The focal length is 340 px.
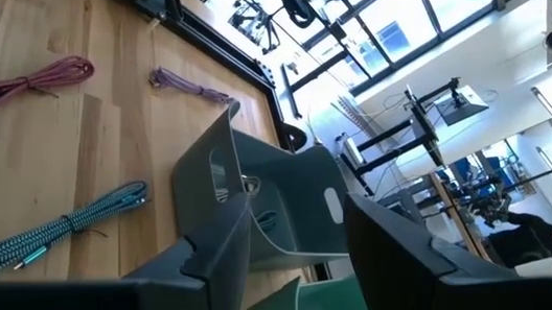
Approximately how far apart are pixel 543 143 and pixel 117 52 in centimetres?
545.1

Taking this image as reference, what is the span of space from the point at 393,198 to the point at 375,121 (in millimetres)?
1649

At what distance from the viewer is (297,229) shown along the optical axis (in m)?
0.570

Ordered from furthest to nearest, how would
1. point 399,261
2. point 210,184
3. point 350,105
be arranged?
point 350,105 > point 210,184 > point 399,261

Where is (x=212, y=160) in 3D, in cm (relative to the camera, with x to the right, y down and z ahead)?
(-7.0, 0.6, 37.3)

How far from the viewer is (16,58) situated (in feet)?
1.047

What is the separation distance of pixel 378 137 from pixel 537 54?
9.306 feet

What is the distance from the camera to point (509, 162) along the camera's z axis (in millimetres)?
4521

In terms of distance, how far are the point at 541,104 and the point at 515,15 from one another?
4.185ft

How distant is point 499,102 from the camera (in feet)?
15.854

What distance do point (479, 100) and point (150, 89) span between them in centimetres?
336.4

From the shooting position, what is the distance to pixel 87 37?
40.8cm

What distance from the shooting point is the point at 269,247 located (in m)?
0.310

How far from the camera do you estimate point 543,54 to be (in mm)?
4551

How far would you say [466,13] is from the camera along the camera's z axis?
175.00 inches

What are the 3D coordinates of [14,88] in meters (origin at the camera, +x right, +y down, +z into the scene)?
(-0.234, -0.060, 0.294)

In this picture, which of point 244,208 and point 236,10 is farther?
point 236,10

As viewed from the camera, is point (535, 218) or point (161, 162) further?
point (535, 218)

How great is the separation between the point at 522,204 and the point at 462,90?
155.5 centimetres

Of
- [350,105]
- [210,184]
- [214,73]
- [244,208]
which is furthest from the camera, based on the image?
[350,105]

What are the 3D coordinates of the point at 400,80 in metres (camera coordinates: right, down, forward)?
(1.711, -1.020, 4.642)

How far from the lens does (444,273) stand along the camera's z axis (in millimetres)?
60

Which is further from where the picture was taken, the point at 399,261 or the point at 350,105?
the point at 350,105
